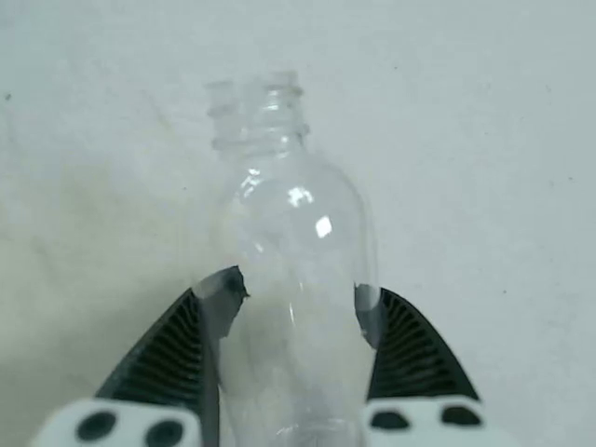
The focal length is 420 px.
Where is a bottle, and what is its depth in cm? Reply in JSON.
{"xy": [282, 232], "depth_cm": 14.4}
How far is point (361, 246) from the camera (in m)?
0.154
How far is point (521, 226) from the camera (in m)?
0.191
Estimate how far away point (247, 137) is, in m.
0.148
